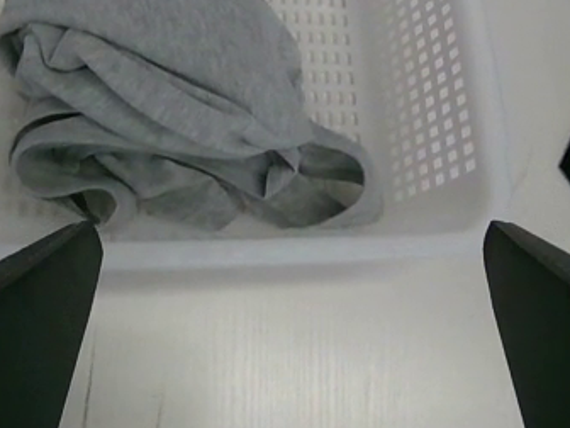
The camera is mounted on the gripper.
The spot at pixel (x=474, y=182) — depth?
Approximately 376 mm.
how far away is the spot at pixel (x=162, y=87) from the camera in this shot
Approximately 346 mm.
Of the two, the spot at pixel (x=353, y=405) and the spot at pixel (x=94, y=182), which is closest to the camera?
The spot at pixel (x=94, y=182).
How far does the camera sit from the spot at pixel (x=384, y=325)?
Approximately 444 mm.
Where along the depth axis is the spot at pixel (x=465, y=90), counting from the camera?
Approximately 387 mm.
